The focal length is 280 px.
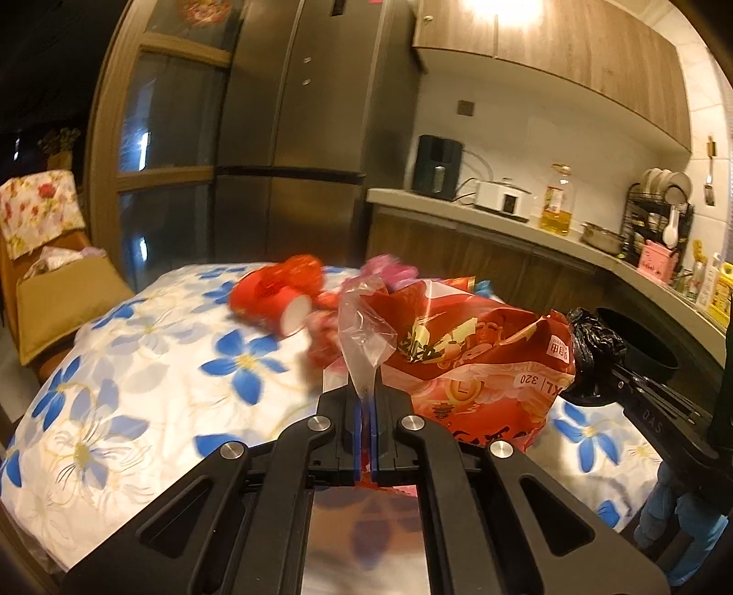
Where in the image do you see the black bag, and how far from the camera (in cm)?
(591,338), 17.6 cm

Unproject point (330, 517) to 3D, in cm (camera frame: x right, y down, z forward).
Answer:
(-2.2, 14.2, 14.3)

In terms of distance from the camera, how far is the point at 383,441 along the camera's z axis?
0.236 feet

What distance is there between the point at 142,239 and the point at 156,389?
1.086 metres

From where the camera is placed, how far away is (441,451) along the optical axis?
6.4 centimetres

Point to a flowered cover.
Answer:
(39,210)

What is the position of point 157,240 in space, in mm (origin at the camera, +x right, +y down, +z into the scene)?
(-916, -258, 988)

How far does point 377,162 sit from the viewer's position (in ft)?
3.300

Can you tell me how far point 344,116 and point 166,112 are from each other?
30.76 inches

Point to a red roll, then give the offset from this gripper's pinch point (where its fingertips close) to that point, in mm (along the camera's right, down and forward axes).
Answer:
(275, 293), offset (-104, -42, 187)

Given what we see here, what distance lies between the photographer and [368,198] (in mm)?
1005

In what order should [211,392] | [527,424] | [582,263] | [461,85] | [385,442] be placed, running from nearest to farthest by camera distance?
[385,442]
[527,424]
[211,392]
[582,263]
[461,85]

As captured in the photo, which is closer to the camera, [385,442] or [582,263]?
[385,442]

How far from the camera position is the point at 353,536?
133mm

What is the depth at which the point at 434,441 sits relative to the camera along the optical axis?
0.068 meters

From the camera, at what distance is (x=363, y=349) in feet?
0.355

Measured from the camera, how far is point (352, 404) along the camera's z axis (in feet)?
0.291

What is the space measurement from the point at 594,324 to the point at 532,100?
157.1 centimetres

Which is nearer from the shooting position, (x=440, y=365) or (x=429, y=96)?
(x=440, y=365)

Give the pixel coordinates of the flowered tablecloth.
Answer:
(151, 366)

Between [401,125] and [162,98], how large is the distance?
3.584 ft
